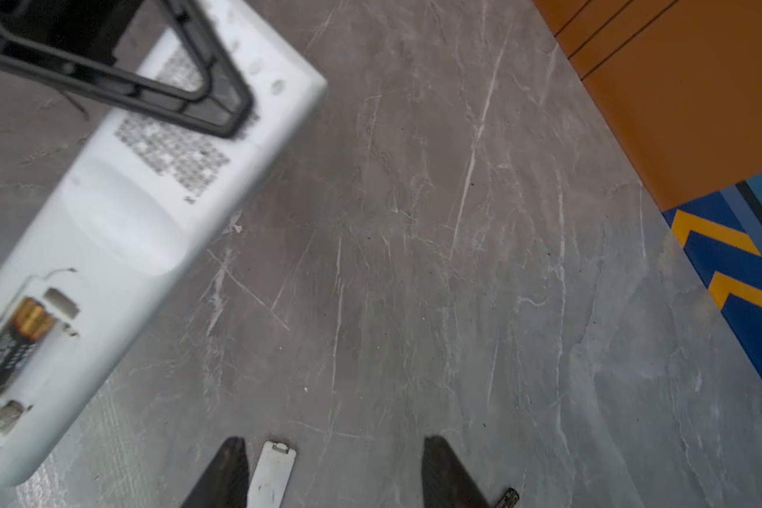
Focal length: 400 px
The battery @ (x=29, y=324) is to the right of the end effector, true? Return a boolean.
false

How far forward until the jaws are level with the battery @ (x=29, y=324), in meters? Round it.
0.05 meters

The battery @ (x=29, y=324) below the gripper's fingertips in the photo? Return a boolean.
false

